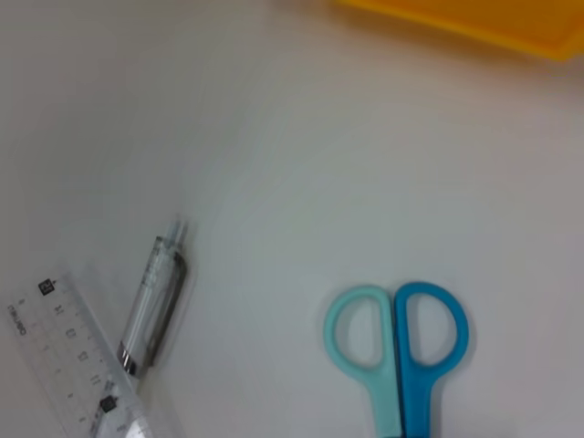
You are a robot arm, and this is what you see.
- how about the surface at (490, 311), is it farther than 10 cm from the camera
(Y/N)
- Y
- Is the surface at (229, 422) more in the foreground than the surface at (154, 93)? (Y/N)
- Y
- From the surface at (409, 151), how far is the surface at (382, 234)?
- 3.5 cm
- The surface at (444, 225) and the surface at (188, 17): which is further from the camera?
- the surface at (188, 17)
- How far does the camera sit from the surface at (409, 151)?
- 22.1 cm
